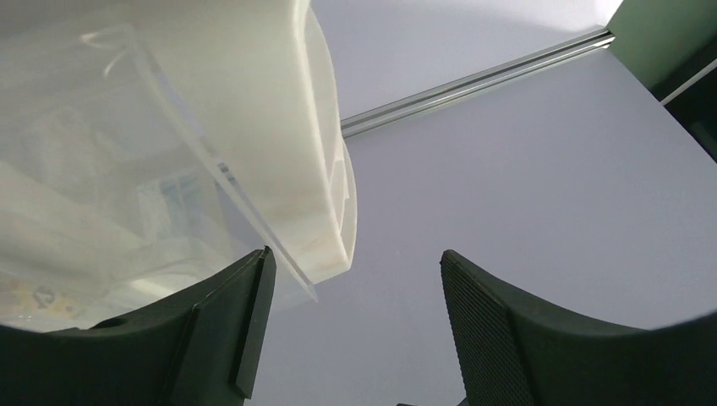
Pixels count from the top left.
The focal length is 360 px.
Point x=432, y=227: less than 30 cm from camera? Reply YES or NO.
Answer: NO
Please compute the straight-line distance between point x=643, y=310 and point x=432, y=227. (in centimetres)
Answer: About 37.0 cm.
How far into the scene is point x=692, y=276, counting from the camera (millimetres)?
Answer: 611 mm, roughly.
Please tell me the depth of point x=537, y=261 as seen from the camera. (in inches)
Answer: Estimated at 24.7 in.
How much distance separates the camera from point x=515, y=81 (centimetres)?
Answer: Approximately 75.6 cm.
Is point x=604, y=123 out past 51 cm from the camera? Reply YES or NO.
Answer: YES
